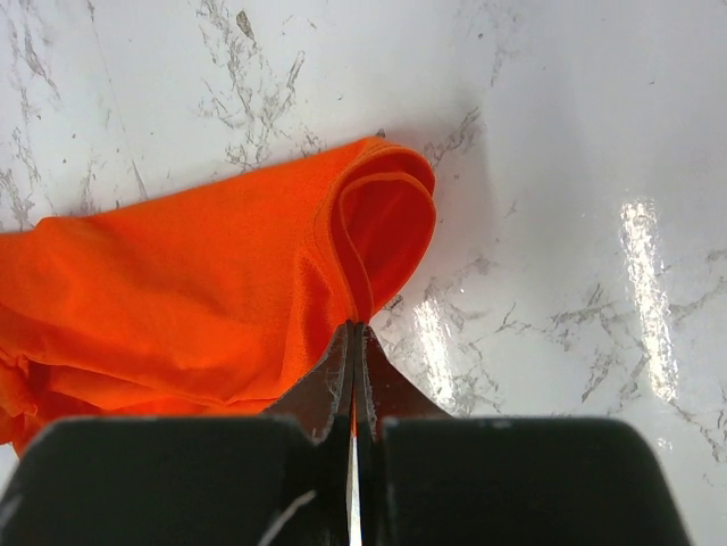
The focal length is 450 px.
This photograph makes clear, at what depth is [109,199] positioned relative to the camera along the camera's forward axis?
1.007 ft

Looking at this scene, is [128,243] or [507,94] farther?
[128,243]

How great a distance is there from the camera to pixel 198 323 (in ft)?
0.897

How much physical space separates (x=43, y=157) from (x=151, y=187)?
11.5 centimetres

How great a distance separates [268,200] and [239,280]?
0.169ft

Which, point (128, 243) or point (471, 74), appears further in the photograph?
point (128, 243)

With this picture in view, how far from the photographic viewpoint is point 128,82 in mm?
274

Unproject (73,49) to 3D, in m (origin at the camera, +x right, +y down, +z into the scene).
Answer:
(-0.189, -0.147, 0.288)

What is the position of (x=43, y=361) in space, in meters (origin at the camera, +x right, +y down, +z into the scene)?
(-0.239, 0.065, 0.331)

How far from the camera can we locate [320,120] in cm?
22.2

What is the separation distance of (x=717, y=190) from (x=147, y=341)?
0.312 m

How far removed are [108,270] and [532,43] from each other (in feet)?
0.918

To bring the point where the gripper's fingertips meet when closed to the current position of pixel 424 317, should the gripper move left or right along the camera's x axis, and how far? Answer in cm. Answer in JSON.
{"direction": "right", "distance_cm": 3.3}

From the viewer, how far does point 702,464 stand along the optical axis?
18.2 cm

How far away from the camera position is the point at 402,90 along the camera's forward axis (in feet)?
0.658

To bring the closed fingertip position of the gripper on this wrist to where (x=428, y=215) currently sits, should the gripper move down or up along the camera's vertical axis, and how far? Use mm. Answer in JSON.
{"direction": "up", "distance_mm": 46}

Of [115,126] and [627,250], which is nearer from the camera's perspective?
[627,250]

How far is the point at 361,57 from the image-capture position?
0.205m

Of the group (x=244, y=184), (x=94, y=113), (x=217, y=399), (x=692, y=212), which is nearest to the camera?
(x=692, y=212)

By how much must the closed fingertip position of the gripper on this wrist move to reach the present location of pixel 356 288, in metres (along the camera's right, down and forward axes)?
(0.000, -0.016, 0.015)

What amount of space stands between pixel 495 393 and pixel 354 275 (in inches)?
3.99

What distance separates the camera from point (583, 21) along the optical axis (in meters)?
0.165

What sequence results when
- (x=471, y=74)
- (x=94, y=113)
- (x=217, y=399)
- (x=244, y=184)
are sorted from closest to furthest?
(x=471, y=74), (x=244, y=184), (x=217, y=399), (x=94, y=113)

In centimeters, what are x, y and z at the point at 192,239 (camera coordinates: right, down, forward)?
(-10.3, -2.1, 27.1)

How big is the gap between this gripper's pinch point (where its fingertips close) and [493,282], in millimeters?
84

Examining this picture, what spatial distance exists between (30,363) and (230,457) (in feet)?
1.351

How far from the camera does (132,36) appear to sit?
0.264 meters
